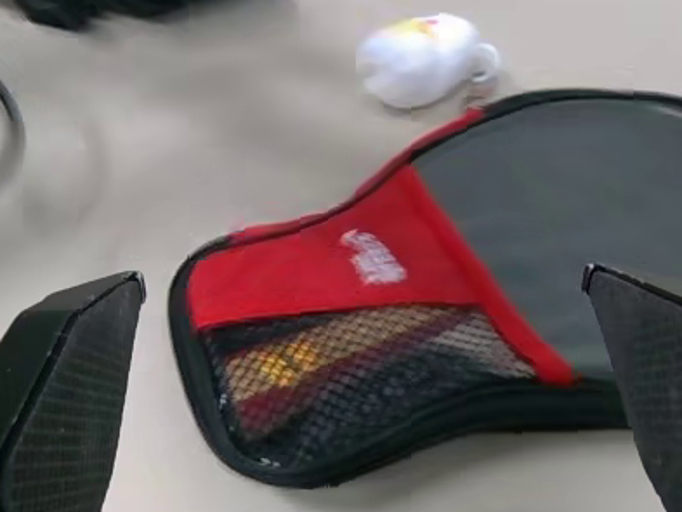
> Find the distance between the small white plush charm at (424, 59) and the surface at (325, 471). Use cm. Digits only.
21.4
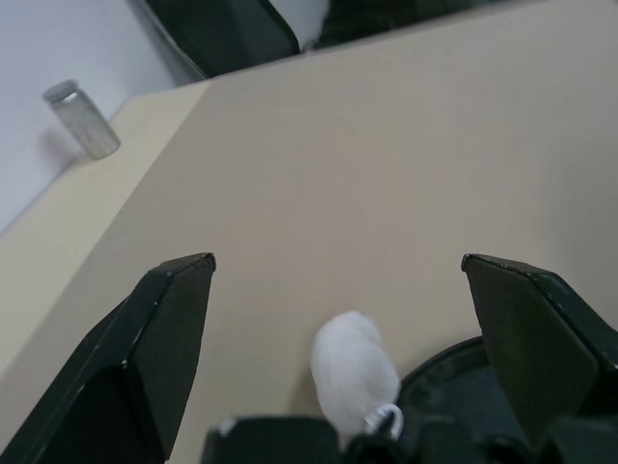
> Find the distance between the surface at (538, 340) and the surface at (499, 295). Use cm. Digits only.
1.6
